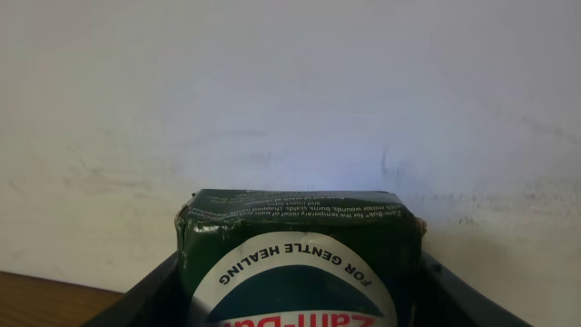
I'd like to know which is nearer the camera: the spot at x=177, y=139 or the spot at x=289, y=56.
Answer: The spot at x=289, y=56 is closer to the camera.
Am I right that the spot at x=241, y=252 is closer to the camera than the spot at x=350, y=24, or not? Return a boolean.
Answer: True
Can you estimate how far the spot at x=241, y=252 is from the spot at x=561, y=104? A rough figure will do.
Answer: I get 6 inches.
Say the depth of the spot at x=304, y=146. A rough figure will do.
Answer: Approximately 6 inches.
